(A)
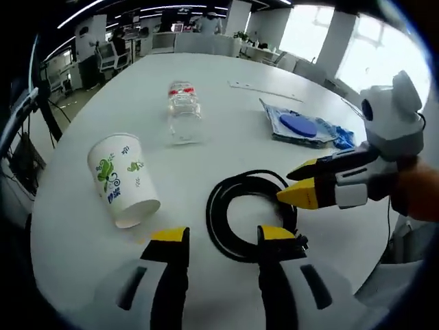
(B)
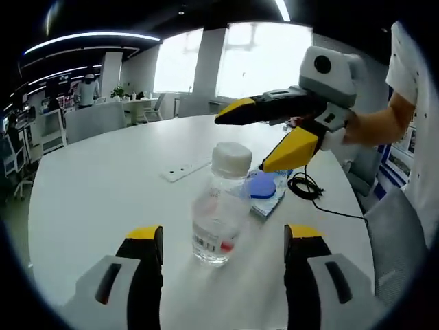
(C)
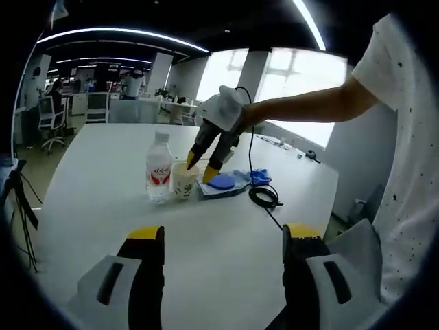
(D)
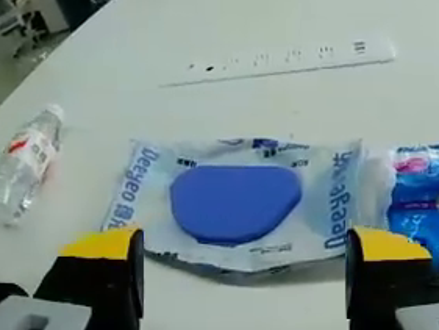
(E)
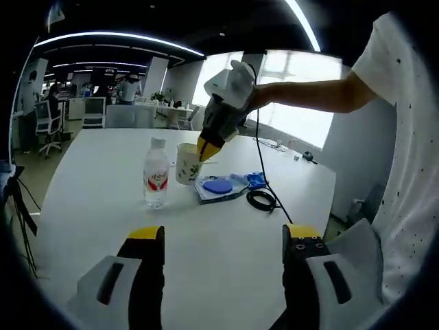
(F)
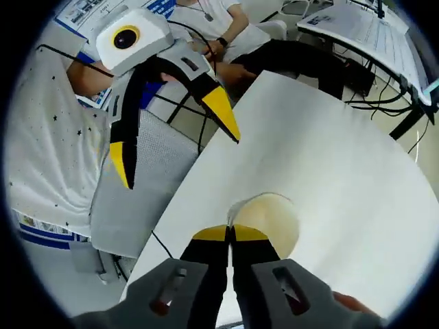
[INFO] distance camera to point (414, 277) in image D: 0.075 m
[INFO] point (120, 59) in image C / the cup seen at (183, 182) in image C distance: 6.843 m
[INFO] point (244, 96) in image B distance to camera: 2.532 m
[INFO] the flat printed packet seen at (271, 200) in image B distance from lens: 0.327 m
